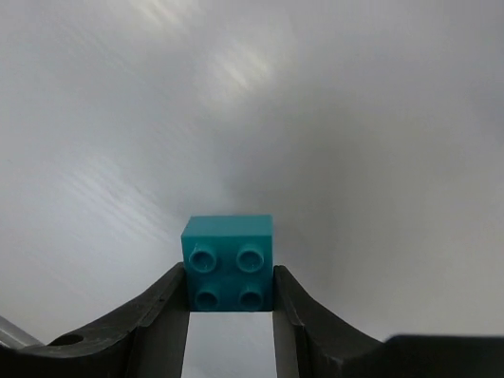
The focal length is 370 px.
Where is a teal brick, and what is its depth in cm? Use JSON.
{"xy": [228, 249], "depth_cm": 12.8}
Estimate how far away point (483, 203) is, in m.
0.168
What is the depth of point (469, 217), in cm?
17.0
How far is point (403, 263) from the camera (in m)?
0.178
